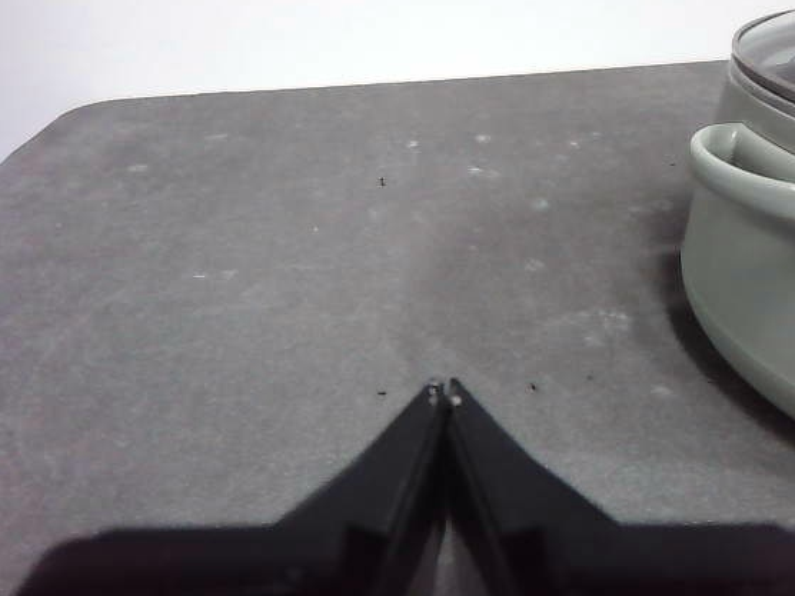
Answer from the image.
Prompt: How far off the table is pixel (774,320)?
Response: It's 2.4 inches up.

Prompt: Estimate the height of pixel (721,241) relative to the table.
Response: It's 2.9 inches up.

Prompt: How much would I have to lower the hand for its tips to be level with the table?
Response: The tips are 4.8 inches up.

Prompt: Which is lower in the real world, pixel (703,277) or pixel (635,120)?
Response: It's pixel (635,120).

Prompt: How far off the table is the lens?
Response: It's 8.5 inches up.

